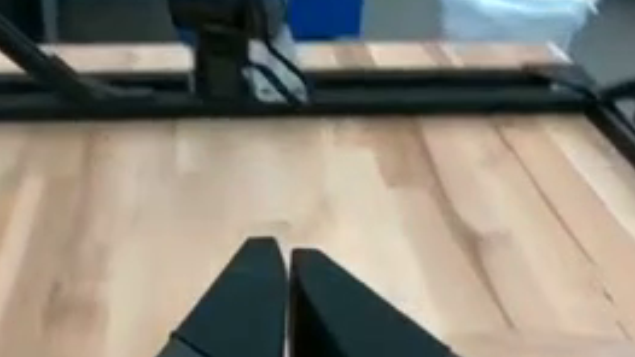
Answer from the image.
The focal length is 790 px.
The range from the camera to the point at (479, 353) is 0.515 meters.
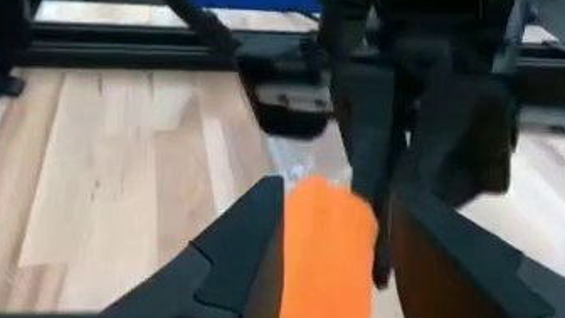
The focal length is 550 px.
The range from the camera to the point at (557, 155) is 0.547 meters.
